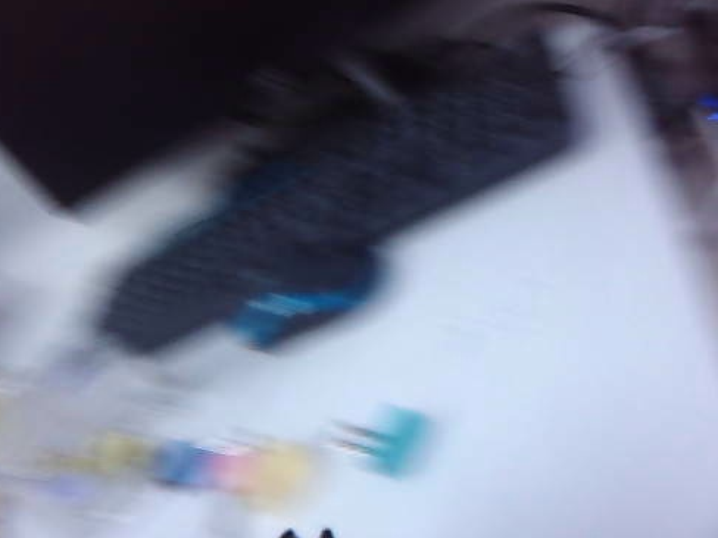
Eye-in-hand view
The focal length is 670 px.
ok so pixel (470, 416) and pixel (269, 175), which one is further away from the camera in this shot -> Pixel (269, 175).
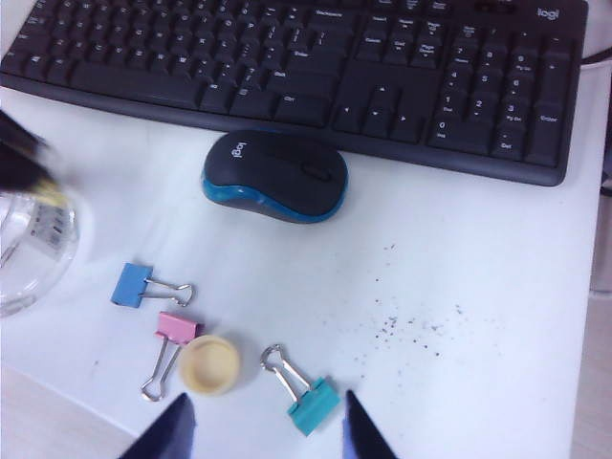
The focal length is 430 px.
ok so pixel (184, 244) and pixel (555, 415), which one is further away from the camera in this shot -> Pixel (184, 244).
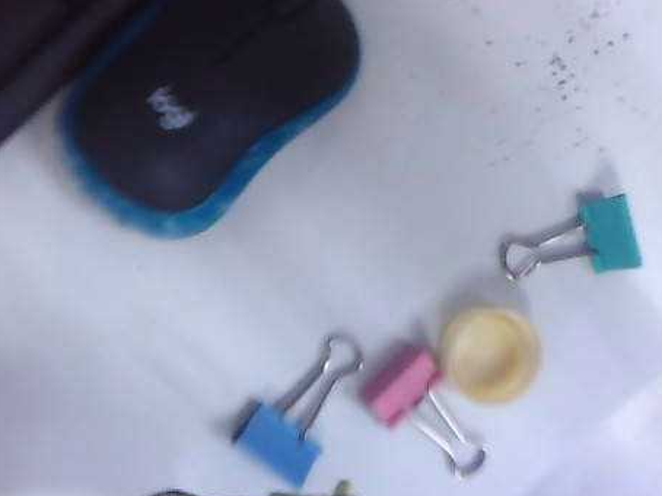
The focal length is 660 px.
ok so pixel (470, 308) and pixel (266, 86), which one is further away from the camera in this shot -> Pixel (470, 308).
